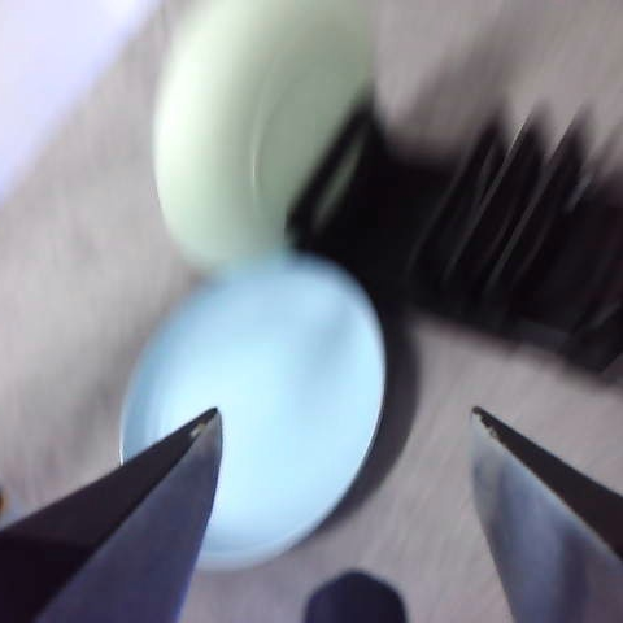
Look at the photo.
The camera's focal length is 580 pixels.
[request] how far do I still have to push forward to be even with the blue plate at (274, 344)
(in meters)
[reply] 0.262
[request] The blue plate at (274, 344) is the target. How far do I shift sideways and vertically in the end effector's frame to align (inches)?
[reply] left: 2.0; down: 3.9
